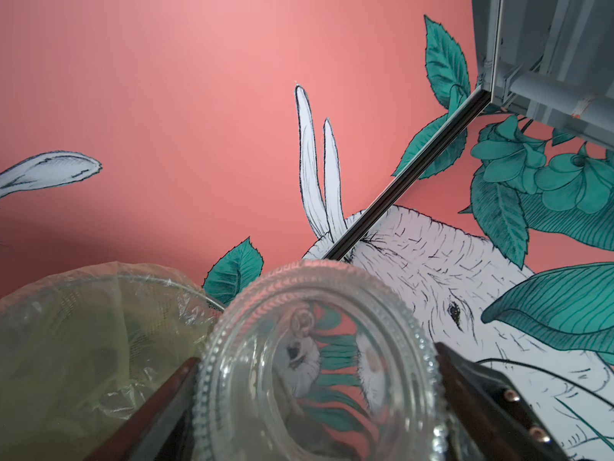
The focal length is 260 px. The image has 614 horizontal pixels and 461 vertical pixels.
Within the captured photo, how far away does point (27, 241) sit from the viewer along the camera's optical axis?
0.36 m

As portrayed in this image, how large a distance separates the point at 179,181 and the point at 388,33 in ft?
1.50

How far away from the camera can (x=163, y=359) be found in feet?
1.00

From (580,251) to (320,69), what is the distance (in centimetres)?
63.4

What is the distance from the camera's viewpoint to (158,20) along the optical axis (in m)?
0.30

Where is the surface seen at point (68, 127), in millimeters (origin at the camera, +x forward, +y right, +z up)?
(318, -287, 116)

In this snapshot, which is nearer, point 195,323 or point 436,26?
point 195,323

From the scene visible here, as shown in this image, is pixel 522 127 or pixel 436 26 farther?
pixel 522 127

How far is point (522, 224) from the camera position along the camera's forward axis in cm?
59.1

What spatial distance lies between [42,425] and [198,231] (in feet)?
0.99

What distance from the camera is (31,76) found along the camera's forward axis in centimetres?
27.8

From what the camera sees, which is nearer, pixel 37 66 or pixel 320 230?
pixel 37 66

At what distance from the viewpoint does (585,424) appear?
1.496ft

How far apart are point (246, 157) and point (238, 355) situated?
1.412ft

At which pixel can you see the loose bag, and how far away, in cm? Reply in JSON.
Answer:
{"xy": [73, 339], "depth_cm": 24.2}

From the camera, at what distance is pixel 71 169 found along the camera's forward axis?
1.126ft

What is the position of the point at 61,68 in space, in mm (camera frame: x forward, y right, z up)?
(286, -268, 166)

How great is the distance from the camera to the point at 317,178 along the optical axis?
1.969ft
